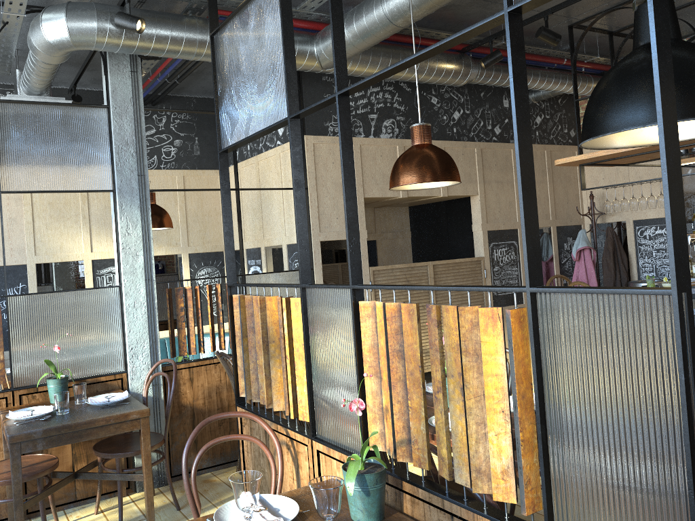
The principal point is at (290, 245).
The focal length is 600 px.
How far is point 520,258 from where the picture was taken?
611 centimetres

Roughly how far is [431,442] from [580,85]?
4.43 meters

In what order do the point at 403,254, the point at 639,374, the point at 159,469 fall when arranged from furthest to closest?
1. the point at 403,254
2. the point at 159,469
3. the point at 639,374

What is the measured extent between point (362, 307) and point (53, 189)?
9.05 ft

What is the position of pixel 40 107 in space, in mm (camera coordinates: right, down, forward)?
(-1668, -915, 3979)

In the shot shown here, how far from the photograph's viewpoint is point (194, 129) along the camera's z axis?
20.9 feet

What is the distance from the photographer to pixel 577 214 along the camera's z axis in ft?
21.6

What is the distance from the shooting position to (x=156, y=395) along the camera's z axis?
4.19 metres

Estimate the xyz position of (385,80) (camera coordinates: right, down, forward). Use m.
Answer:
(0.85, -1.48, 5.39)

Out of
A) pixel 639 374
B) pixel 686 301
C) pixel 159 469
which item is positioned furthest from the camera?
pixel 159 469

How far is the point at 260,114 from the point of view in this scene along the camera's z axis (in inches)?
102

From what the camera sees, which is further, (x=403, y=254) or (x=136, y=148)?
(x=403, y=254)

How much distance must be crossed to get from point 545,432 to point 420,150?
183cm

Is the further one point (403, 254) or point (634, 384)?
point (403, 254)

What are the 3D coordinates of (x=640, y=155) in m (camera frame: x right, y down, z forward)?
(2.72, -0.70, 4.65)

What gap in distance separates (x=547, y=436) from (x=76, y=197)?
5150 mm

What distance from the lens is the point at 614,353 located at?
125 centimetres

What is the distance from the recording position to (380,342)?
1.95 m

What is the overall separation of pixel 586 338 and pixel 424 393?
0.60 metres

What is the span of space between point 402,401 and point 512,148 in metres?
4.89

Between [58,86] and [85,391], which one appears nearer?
[85,391]

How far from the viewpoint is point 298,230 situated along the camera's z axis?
2345 millimetres

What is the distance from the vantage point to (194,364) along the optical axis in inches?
172
